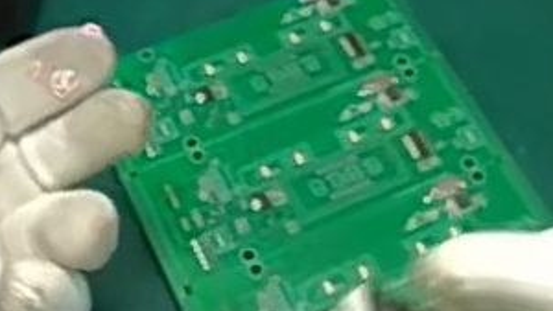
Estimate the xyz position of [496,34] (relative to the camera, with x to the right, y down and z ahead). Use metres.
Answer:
(0.077, -0.043, 0.400)

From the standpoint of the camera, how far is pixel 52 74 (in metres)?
0.30

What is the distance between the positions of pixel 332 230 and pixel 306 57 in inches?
2.72

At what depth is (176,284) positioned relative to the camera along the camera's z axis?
1.156 feet

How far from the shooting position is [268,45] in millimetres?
400

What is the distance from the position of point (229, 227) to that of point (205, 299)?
0.03 m

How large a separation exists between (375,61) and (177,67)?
0.226 feet

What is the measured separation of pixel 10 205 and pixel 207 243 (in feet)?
0.23

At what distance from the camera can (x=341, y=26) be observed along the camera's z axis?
40.5 cm

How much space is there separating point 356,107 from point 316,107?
0.045 feet

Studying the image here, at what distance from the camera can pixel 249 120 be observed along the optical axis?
0.38m

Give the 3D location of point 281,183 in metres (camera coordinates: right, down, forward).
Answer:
(0.001, 0.009, 0.371)

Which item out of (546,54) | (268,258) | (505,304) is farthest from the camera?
(546,54)

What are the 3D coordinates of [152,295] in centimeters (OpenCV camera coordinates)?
(-3.9, 4.3, 35.1)

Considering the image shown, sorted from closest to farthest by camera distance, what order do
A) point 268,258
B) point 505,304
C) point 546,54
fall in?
1. point 505,304
2. point 268,258
3. point 546,54

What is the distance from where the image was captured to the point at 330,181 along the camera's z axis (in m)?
0.37

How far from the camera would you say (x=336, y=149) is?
378 mm

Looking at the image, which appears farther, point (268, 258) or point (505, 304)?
point (268, 258)

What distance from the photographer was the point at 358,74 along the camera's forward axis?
1.295ft

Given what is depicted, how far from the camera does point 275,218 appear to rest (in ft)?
1.20

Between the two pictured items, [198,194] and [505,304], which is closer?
[505,304]

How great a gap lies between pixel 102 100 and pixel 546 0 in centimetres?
17.9

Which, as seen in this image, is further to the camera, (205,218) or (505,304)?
(205,218)
